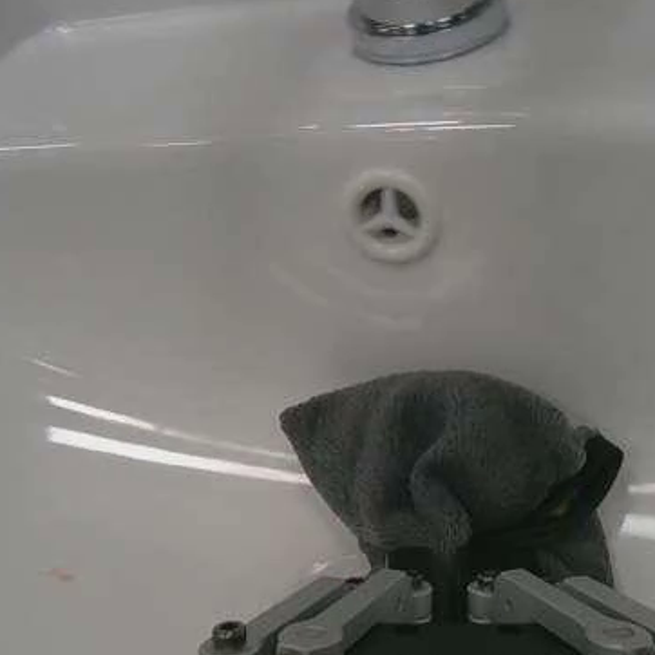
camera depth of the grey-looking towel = 19.2 cm
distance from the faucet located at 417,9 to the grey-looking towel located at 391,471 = 13.3 cm
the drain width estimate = 2.6 cm
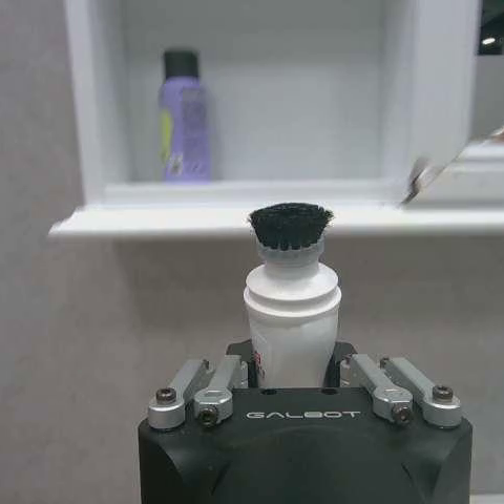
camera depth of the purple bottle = 38.6 cm
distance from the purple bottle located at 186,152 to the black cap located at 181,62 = 8.2 cm
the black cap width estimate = 3.1 cm
